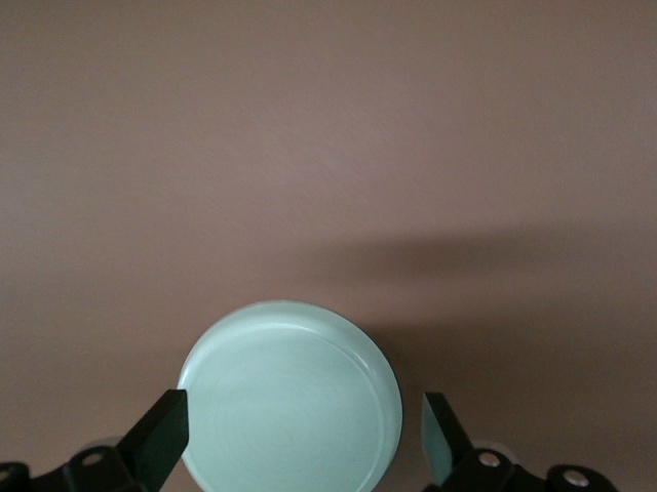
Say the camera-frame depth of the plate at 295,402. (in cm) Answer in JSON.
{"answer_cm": 29.2}

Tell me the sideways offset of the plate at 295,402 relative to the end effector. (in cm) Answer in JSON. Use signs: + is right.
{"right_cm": -1.7}

